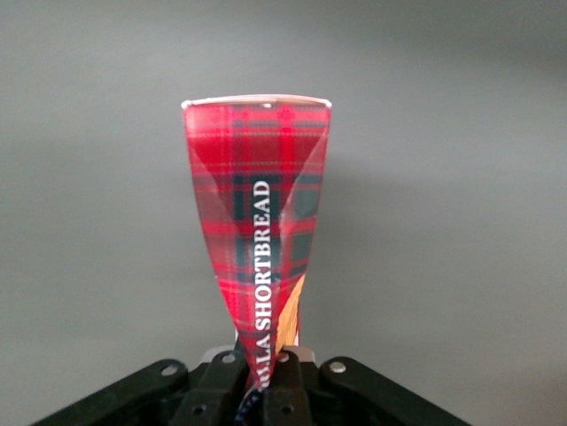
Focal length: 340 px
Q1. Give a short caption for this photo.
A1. Gripper holding a tartan shortbread package

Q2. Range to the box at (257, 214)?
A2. Around 92 millimetres

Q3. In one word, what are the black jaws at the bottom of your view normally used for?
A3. Gripping

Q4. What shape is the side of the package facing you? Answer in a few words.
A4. A tapered wedge, narrowing downward

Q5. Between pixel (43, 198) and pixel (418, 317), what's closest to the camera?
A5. Pixel (43, 198)

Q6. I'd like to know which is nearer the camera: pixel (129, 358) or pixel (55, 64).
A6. Pixel (55, 64)

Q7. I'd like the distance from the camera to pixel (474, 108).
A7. Around 389 millimetres

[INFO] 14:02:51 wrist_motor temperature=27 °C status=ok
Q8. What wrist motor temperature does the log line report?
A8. The log reports a wrist motor temperature of 27 °C.

